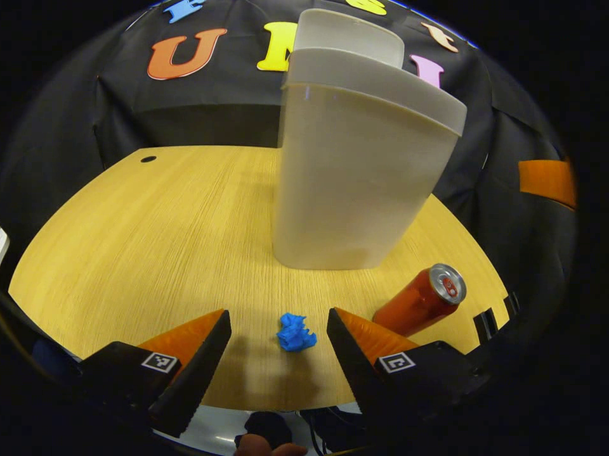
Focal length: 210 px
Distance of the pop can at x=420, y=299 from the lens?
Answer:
0.150 m
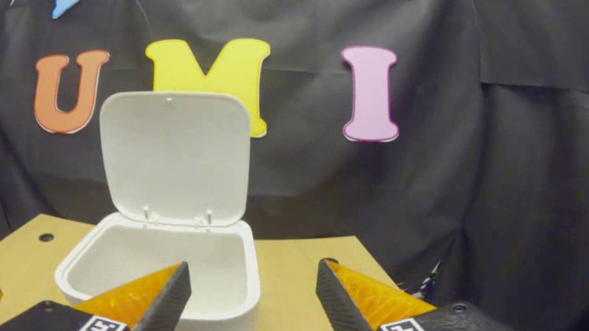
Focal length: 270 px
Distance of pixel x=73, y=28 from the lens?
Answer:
0.508 m
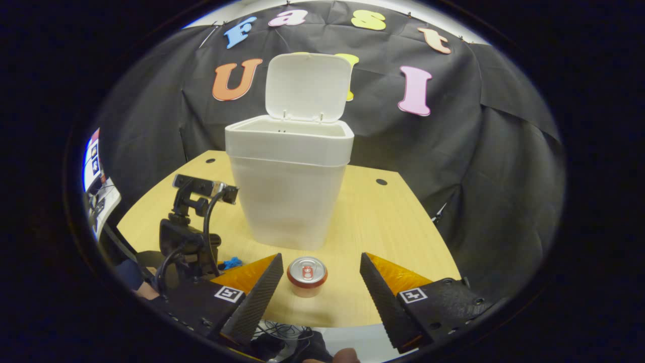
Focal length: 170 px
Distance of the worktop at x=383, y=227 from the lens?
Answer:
0.453 m
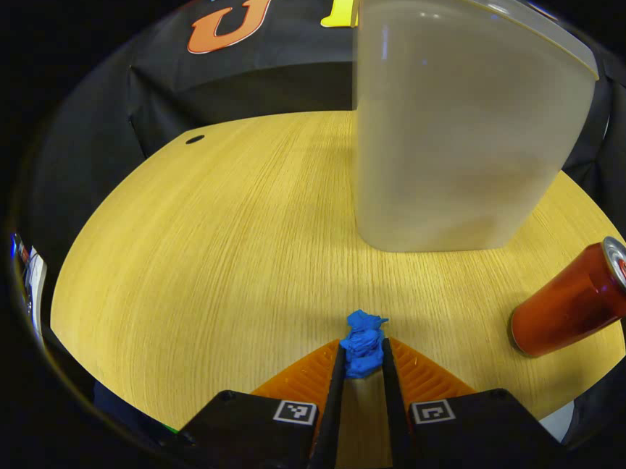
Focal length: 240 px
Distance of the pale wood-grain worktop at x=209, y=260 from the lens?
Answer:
0.208 m
